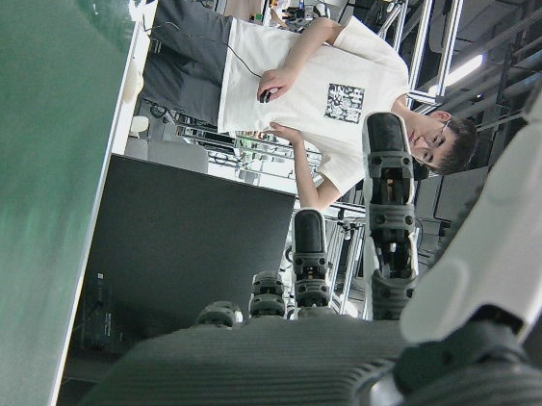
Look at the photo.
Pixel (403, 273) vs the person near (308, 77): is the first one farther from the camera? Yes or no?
No
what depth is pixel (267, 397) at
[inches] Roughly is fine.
3 in
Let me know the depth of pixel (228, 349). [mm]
93 mm
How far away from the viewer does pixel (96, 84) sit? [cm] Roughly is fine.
21 cm
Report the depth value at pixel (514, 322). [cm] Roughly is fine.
7 cm
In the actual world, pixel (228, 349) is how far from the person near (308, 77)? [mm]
1462 mm
